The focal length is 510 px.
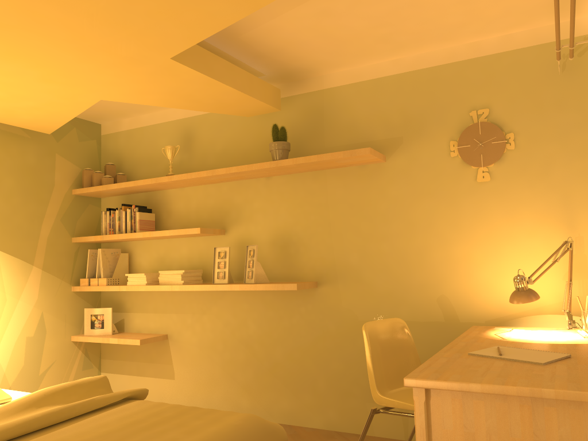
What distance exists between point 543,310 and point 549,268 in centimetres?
35

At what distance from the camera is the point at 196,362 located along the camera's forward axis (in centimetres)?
390

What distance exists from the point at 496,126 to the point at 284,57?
53.3 inches

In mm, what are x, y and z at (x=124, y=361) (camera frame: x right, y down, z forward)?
(-1417, 1177, 4251)

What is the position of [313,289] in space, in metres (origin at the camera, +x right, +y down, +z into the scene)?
(0.13, 0.47, 3.47)

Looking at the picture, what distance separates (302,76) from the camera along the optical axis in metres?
3.55

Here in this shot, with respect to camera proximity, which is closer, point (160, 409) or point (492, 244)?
point (160, 409)

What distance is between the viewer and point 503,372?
168 centimetres

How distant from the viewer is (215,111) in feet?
11.4

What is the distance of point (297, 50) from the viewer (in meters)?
3.12

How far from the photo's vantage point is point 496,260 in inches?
116

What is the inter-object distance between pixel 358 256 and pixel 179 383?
5.85ft

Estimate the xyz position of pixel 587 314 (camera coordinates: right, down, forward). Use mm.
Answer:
(1396, 449, 2420)

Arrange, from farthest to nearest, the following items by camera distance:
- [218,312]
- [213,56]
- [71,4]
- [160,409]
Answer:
[218,312], [213,56], [160,409], [71,4]

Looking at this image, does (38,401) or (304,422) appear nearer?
(38,401)

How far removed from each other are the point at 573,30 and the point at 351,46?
119cm

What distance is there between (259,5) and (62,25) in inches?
34.1

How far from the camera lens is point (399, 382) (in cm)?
269

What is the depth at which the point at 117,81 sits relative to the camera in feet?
9.42

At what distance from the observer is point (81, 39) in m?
2.33

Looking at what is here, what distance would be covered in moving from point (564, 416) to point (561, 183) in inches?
66.6

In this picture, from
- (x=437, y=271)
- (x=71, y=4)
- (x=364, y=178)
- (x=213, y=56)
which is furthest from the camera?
(x=364, y=178)

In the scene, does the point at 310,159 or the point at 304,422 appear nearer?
the point at 310,159
